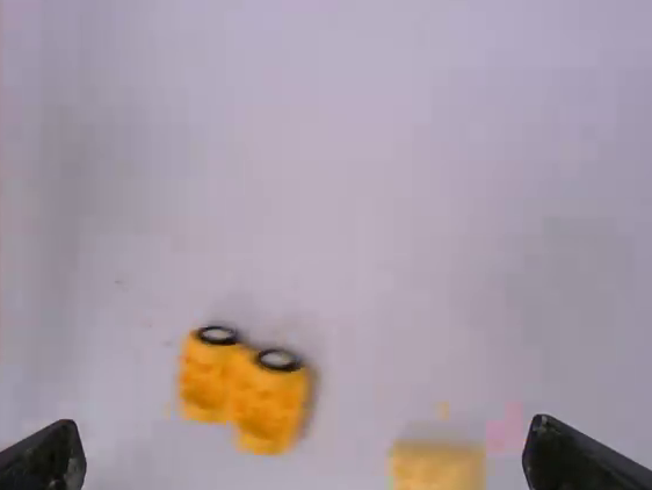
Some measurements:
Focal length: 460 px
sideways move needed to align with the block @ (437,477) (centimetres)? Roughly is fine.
7 cm to the right, more or less.
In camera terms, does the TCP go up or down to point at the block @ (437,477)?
Should be down.
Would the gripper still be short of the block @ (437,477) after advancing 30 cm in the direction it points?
no
